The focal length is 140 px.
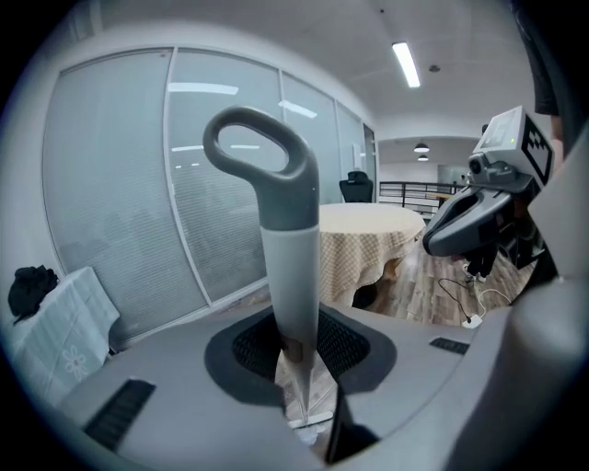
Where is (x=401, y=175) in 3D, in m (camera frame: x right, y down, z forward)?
(3.489, -1.937, 3.785)

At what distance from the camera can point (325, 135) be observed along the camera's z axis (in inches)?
66.71

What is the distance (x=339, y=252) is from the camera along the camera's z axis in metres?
0.654

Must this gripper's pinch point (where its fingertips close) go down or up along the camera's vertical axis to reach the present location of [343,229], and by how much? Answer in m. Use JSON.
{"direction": "up", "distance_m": 0.071}

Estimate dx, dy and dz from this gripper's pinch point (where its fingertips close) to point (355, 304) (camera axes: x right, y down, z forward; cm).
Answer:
(48.9, 54.7, 93.9)

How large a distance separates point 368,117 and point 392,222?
139.28 inches

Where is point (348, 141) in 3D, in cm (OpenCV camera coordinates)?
(91.4, -164.1, 212.4)

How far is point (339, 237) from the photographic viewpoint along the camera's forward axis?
633 millimetres

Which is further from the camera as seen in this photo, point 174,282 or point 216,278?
point 216,278

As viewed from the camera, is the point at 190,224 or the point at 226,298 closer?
the point at 190,224

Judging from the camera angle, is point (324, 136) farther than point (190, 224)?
Yes

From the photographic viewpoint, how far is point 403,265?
57.11 inches

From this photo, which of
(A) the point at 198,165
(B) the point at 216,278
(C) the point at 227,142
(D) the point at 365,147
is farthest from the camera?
(D) the point at 365,147

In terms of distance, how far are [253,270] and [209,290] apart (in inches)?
18.03

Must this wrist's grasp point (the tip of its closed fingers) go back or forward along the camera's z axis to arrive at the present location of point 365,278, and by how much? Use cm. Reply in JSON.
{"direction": "forward", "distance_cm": 53.6}

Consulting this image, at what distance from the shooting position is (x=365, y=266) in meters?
0.634

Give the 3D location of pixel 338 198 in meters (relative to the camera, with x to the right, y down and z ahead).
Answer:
(0.671, -0.570, 2.171)

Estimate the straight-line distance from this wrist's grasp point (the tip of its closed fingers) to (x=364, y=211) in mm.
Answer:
1068

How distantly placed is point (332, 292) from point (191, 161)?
51.00 inches

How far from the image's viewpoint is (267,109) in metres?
1.074

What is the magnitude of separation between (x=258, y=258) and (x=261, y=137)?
1178 millimetres

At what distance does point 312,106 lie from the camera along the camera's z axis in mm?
1429

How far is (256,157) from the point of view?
3.727 feet

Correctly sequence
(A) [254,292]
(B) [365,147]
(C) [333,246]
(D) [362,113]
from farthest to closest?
(B) [365,147]
(D) [362,113]
(A) [254,292]
(C) [333,246]

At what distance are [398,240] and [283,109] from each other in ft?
5.268

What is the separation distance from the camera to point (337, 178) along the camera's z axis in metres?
2.061

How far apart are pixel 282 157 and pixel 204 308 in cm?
163.7
